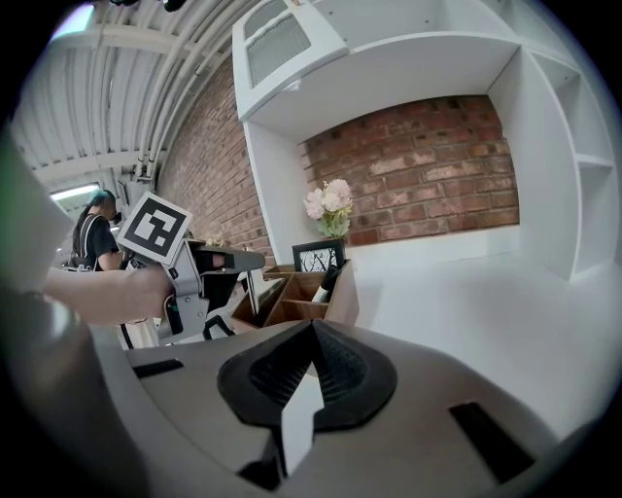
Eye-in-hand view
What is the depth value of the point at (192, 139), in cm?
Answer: About 98.1 cm.
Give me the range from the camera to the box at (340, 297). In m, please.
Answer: Around 0.200 m.
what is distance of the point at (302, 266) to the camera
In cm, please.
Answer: 30.6 cm.
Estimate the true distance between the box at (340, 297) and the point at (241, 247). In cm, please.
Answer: 91.2 cm
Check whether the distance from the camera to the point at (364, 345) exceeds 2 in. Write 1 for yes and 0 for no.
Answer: 1
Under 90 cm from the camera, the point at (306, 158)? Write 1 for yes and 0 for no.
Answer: 1
